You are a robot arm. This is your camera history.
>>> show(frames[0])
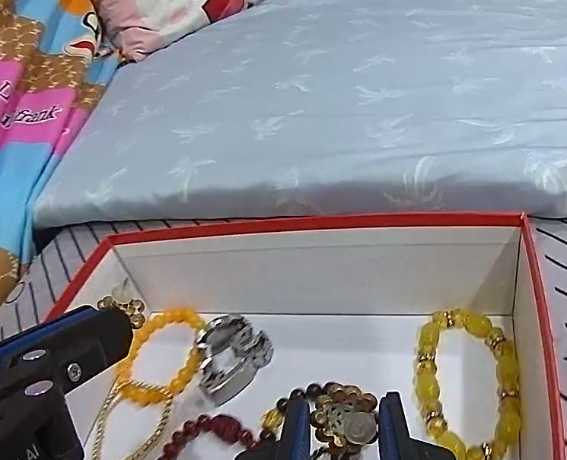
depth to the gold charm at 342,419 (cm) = 12
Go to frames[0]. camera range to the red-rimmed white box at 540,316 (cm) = 15
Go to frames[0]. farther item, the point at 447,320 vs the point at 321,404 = point at 447,320
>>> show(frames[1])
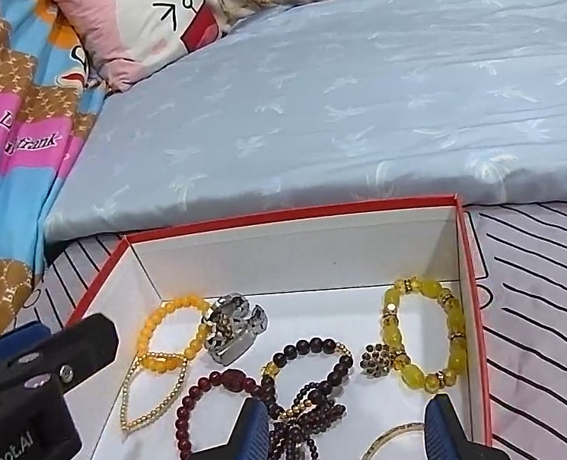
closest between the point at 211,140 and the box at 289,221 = box at 289,221
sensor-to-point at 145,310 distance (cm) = 34
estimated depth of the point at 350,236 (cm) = 29
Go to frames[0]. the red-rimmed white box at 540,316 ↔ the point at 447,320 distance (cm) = 8
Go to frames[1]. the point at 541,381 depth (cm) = 21
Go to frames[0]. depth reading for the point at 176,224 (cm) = 37
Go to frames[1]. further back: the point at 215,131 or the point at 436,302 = point at 215,131
